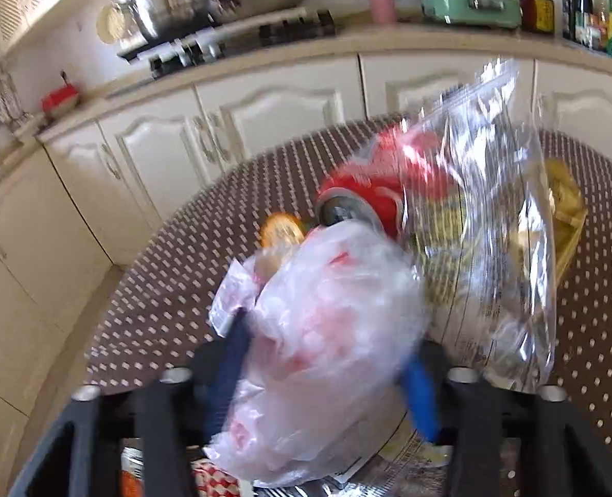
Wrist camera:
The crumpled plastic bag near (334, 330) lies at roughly 9 cm from the camera.
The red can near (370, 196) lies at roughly 18 cm from the camera.
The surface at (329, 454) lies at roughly 9 cm from the camera.
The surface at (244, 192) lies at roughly 31 cm from the camera.
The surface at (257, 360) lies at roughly 10 cm from the camera.
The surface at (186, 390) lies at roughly 7 cm from the camera.
